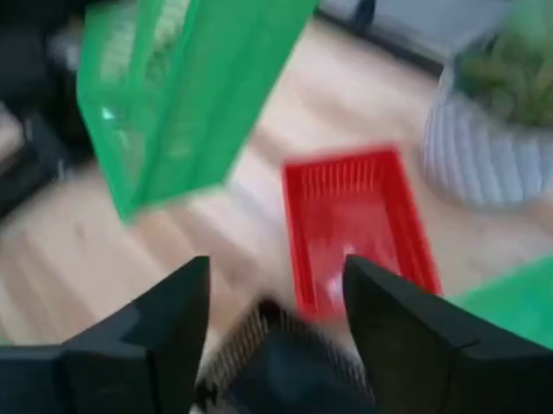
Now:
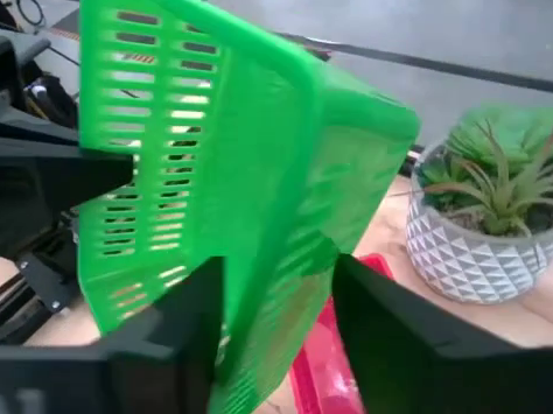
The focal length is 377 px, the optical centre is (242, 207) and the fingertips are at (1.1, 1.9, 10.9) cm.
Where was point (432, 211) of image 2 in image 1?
[461, 99]
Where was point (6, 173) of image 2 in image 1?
out of view
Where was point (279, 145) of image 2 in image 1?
out of view
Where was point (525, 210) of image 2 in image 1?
out of view
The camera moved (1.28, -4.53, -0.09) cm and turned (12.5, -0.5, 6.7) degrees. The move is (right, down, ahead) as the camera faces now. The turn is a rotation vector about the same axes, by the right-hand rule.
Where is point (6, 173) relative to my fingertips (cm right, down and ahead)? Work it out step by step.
In image 1: out of view, so can't triangulate
Estimated depth ≈ 14.5 cm
Right of the camera = (x − centre x) × depth ÷ focal length = (6 − 242) × 14.5 ÷ 377 = -9.1 cm
Down from the camera = (y − centre y) × depth ÷ focal length = (173 − 207) × 14.5 ÷ 377 = -1.3 cm
Offset = (right, down, depth) − fingertips = (-9.1, -1.3, 14.5) − (1.1, 1.9, 10.9) = (-10.2, -3.2, 3.6) cm
Between the fingers? no
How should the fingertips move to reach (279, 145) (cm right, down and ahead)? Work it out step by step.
In image 1: out of view, so can't triangulate
Estimated depth ≈ 15.2 cm
Right of the camera = (x − centre x) × depth ÷ focal length = (279 − 242) × 15.2 ÷ 377 = 1.5 cm
Down from the camera = (y − centre y) × depth ÷ focal length = (145 − 207) × 15.2 ÷ 377 = -2.5 cm
Offset = (right, down, depth) − fingertips = (1.5, -2.5, 15.2) − (1.1, 1.9, 10.9) = (0.4, -4.4, 4.3) cm
Between the fingers? no
